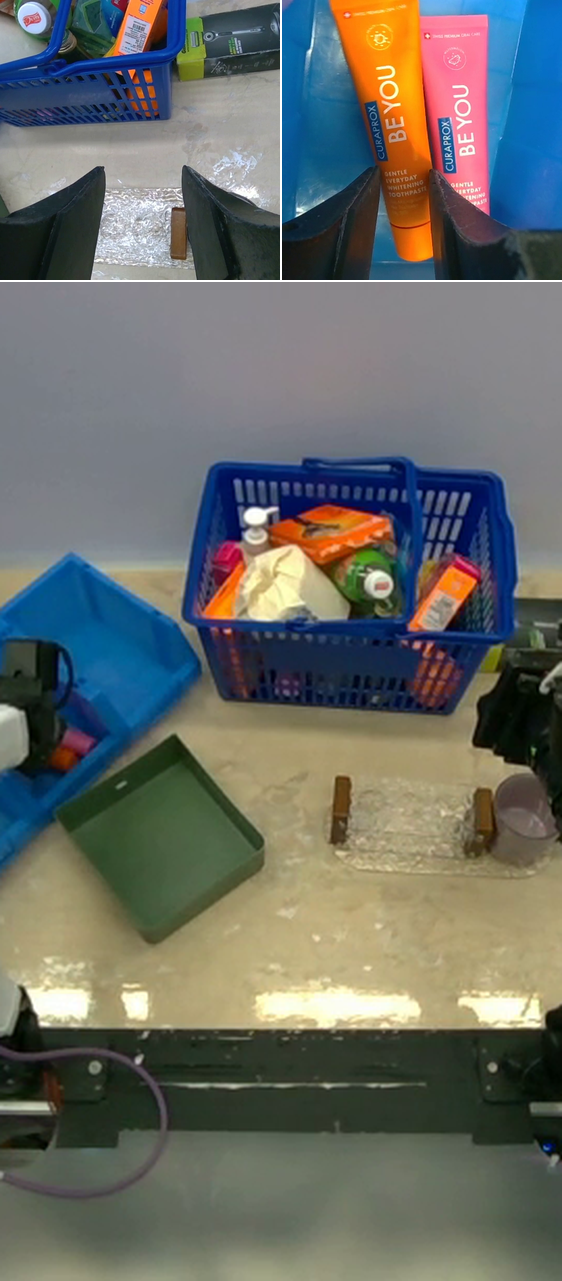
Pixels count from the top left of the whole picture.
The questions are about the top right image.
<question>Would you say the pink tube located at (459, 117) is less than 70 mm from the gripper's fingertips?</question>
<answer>Yes</answer>
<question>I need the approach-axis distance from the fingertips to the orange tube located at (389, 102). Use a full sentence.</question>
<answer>To be level with the orange tube located at (389, 102), the gripper must still advance 24 mm.</answer>
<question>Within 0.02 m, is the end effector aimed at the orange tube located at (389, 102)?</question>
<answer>No</answer>
